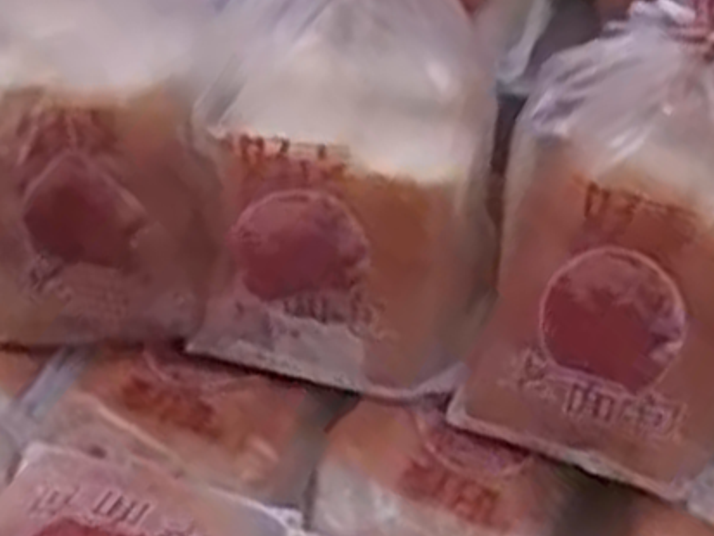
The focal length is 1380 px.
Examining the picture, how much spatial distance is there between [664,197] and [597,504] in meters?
0.18

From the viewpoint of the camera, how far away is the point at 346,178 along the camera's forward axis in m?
0.64

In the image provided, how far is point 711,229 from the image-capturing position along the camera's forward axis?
60.7 cm

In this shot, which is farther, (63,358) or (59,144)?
(63,358)

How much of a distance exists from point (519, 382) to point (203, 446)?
16.5 cm

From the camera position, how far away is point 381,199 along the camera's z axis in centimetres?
63.9

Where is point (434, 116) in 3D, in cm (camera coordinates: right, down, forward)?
(3.6, -7.0, 63.8)

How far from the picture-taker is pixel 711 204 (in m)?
0.61

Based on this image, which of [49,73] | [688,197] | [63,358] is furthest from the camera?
[63,358]

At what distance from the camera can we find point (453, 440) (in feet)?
2.35

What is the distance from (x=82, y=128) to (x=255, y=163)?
0.08m

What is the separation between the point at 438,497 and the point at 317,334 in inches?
4.23

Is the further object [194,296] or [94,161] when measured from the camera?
[194,296]

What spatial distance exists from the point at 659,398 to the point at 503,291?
8.9 cm

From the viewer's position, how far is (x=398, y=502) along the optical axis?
0.67m

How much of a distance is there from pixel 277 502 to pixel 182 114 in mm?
199

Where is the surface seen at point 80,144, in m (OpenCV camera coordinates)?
(-0.128, -0.057, 0.649)

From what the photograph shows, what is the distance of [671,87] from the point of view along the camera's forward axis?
24.63 inches

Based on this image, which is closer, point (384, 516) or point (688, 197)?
point (688, 197)

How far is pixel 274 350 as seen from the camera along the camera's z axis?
2.414 ft

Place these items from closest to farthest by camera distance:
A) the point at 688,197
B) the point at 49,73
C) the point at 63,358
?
the point at 688,197 → the point at 49,73 → the point at 63,358

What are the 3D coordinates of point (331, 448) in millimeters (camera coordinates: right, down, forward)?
(-13, 94, 717)

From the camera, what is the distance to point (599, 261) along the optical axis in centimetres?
61.6
